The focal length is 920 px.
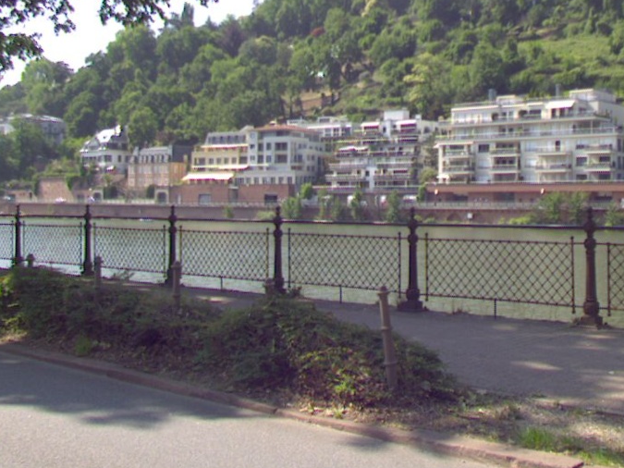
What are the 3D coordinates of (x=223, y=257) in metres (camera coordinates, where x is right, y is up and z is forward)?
(-1.37, -0.34, 14.53)

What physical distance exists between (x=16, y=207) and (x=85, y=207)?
2.35m

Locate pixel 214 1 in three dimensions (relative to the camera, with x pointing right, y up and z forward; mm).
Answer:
(-2352, 5482, 22185)

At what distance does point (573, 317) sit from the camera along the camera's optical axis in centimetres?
1059

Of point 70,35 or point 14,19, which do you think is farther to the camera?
point 14,19

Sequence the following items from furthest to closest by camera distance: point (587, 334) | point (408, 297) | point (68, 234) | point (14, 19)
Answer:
point (14, 19)
point (68, 234)
point (408, 297)
point (587, 334)

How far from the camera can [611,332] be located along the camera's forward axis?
383 inches

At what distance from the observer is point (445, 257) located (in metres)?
11.5

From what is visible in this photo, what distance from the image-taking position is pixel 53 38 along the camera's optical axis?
2505 cm

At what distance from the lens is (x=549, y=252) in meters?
10.3

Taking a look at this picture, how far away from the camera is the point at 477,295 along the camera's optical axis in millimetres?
11146

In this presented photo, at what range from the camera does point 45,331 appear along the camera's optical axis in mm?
10006

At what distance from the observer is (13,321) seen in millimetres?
10666

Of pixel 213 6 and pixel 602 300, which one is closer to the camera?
pixel 602 300

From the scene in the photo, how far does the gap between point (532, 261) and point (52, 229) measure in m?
10.5

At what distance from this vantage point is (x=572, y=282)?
34.1 ft

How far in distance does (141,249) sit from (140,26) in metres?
9.48

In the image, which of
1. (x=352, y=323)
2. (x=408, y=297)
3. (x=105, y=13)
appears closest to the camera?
(x=352, y=323)

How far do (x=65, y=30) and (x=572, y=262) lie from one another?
714 inches

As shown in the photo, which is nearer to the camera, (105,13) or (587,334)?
(587,334)

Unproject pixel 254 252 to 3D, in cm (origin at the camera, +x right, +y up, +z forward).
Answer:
(-84, -26, 1380)

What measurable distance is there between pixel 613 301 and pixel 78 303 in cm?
568

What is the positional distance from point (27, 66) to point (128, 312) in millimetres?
23252
